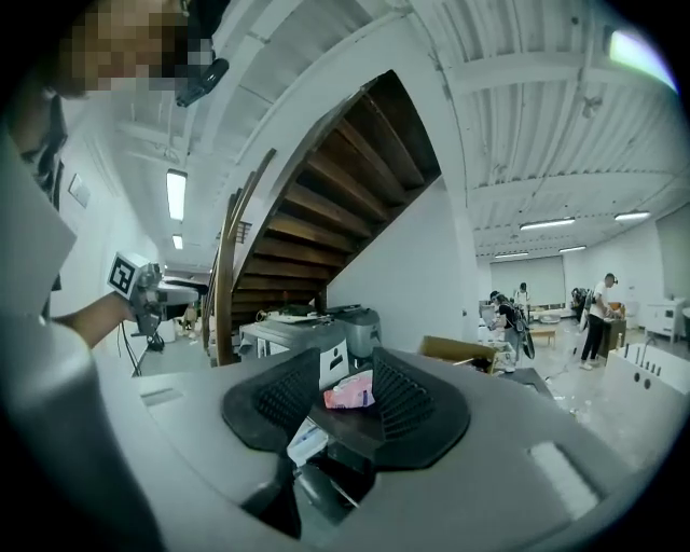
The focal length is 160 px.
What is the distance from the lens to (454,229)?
1.430 metres

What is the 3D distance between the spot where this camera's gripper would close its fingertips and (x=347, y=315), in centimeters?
142.0

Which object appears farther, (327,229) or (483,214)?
(483,214)

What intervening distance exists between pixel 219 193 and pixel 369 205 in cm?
192.8

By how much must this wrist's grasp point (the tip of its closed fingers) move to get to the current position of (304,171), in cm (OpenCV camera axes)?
(-27.5, -73.5, 89.7)

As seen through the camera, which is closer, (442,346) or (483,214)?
(442,346)

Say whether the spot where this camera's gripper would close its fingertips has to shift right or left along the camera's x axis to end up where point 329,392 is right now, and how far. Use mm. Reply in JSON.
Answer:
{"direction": "left", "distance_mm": 59}

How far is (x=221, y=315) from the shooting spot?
4.648ft

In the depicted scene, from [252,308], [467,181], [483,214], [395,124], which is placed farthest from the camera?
[483,214]

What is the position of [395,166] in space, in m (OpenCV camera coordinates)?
(0.445, -0.942, 1.290)

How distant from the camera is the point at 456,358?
0.976 metres

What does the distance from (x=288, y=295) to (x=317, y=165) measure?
4.887 ft

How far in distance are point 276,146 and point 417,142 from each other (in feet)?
3.799

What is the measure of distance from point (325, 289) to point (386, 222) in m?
1.263

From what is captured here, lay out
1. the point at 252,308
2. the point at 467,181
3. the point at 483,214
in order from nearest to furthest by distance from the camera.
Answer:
the point at 467,181
the point at 252,308
the point at 483,214

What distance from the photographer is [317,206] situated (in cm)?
122.9

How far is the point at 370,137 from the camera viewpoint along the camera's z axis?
98.3 cm

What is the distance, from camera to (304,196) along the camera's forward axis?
1.127m

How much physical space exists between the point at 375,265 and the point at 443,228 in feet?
2.783

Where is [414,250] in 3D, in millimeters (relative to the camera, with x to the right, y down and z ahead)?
(727, -216, 1639)

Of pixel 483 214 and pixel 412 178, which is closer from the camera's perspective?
pixel 412 178

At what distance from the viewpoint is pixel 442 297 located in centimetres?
145.7

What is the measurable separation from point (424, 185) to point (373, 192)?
1.943ft

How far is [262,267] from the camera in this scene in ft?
5.040

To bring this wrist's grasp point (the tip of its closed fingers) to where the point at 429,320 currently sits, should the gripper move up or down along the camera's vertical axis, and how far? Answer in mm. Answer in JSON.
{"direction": "down", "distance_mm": 449}

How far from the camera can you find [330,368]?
0.873 m

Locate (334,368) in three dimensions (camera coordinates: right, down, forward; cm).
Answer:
(-6.7, 59.5, 91.0)
